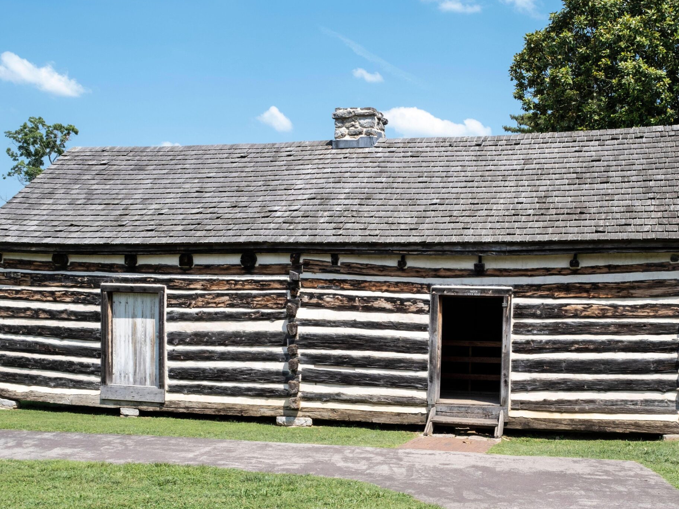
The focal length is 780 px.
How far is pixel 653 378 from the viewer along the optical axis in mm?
10633

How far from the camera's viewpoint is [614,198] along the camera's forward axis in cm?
1137

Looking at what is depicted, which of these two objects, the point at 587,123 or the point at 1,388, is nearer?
the point at 1,388

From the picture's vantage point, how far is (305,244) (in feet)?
38.0

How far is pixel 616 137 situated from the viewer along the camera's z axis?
13.1 metres

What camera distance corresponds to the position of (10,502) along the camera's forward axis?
6.86 m

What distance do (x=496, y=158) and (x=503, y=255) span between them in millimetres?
2810

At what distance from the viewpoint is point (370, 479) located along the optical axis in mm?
7844

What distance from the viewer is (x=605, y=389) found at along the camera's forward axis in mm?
10759

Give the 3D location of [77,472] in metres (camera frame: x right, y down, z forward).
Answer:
(-2.68, 2.23, 7.97)

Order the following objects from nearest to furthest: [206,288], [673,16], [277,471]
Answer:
[277,471] → [206,288] → [673,16]

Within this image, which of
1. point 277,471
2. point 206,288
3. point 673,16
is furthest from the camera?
point 673,16

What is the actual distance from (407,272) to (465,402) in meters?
2.12

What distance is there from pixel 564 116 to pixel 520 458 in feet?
42.6

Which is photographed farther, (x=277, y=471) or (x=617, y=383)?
(x=617, y=383)

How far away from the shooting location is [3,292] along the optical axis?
13361 millimetres

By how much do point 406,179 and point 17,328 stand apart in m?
7.09

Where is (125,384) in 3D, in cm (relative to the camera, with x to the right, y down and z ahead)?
(-348, 212, 1267)

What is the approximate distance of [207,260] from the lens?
1224 cm

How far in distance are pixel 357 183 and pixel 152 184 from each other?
3.94 m

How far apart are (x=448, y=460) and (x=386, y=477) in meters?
1.22

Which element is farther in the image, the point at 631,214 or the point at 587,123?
the point at 587,123

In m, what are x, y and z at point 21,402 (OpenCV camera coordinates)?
(-5.63, 2.63, 13.81)
